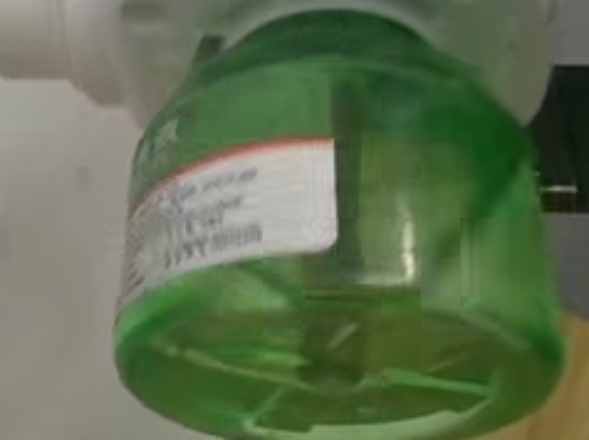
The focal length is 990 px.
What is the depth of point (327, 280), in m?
0.081
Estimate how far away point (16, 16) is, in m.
0.109
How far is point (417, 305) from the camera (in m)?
0.080
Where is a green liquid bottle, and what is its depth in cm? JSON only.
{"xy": [335, 250], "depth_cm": 8.2}
